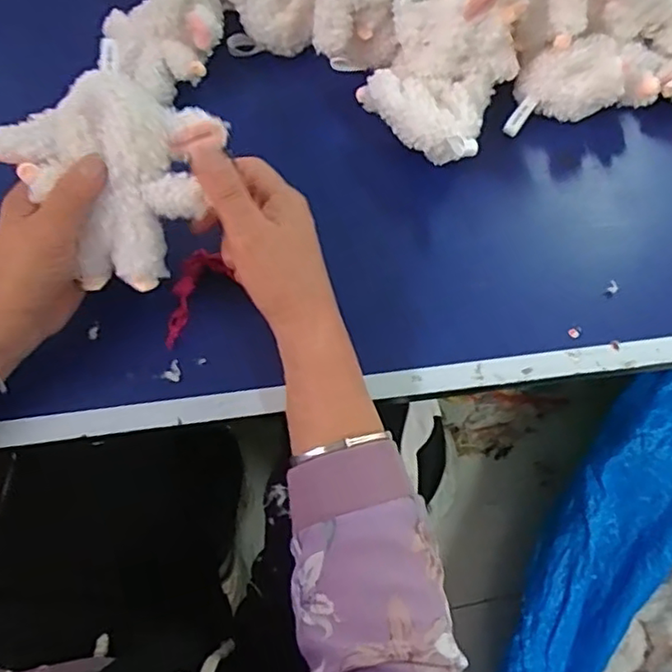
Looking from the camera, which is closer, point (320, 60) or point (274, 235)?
point (274, 235)

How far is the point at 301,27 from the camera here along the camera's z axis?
20.43 inches

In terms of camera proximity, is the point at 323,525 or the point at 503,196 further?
the point at 503,196

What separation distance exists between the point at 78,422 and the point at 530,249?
36.9 centimetres

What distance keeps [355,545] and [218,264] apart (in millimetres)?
231

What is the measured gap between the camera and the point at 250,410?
43.3 cm

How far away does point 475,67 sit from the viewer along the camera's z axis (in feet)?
1.585

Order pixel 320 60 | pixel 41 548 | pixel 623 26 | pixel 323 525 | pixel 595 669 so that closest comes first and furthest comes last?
pixel 323 525, pixel 623 26, pixel 320 60, pixel 595 669, pixel 41 548

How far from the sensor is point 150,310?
1.509 feet

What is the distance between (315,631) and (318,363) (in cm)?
16.0

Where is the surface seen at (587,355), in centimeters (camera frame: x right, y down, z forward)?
(18.3, 1.4, 44.0)

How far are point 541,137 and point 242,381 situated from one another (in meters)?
0.320

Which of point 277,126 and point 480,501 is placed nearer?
point 277,126

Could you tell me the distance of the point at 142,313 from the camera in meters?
0.460

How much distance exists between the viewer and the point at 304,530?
0.380 m

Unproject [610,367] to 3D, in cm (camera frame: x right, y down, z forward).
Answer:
(19.9, 2.3, 43.7)

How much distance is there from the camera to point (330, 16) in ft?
1.606

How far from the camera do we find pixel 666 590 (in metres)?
0.769

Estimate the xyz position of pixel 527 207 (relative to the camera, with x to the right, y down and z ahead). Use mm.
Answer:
(161, -108, 511)

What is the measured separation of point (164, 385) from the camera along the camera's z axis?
44.0 centimetres

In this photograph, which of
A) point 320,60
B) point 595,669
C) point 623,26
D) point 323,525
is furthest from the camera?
point 595,669

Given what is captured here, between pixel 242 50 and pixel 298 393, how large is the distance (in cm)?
33.1

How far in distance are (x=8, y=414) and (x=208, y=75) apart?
0.308 metres
